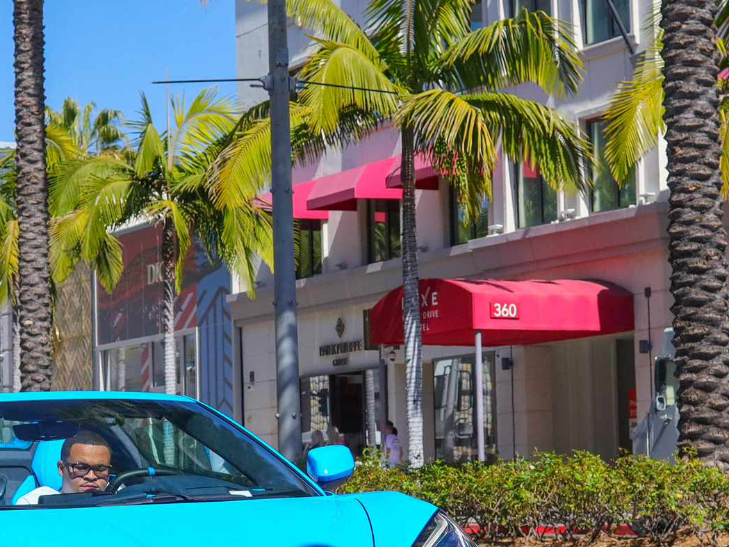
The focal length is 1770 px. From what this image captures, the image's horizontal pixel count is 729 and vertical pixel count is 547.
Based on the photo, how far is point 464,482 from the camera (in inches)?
741

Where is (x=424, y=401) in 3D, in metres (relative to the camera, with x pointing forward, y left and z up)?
(36.75, -1.24, -2.66)

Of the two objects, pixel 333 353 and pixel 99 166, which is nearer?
pixel 99 166

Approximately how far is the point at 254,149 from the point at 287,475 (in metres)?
19.1

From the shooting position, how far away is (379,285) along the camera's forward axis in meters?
37.0

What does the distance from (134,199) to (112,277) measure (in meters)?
3.37

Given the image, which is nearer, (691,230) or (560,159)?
(691,230)

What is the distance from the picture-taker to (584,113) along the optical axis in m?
32.5

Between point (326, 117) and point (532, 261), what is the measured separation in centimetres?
999

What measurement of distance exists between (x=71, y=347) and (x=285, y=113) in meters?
29.4

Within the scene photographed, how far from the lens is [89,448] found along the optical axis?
21.8 ft

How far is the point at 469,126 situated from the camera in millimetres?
23209

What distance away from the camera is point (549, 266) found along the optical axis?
3273cm

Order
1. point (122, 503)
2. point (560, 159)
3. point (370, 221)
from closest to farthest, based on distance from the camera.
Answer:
point (122, 503)
point (560, 159)
point (370, 221)

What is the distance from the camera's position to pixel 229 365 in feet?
141

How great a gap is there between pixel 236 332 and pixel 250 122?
1701cm

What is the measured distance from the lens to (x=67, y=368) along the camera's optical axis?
5168 cm

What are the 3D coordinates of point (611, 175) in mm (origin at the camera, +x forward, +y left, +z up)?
(31808, -4389, 1739)

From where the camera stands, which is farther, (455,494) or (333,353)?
(333,353)

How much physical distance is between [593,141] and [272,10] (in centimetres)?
1007

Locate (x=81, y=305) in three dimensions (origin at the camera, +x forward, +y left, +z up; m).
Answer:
(50.64, 8.13, -0.92)

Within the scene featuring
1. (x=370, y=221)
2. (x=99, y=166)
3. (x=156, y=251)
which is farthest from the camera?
(x=156, y=251)

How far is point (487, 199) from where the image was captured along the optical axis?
3452 cm
